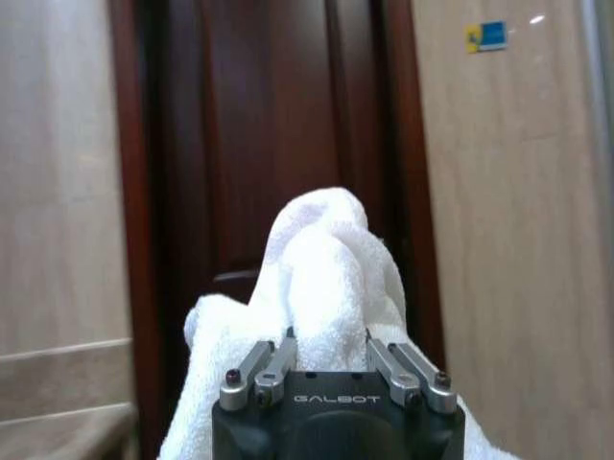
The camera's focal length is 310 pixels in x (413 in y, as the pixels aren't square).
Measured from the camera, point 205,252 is 929 mm away.
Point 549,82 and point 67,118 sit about 1344 mm from each other.
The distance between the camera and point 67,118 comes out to 841 mm.
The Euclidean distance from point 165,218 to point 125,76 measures 297 mm.
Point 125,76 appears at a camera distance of 819 mm.
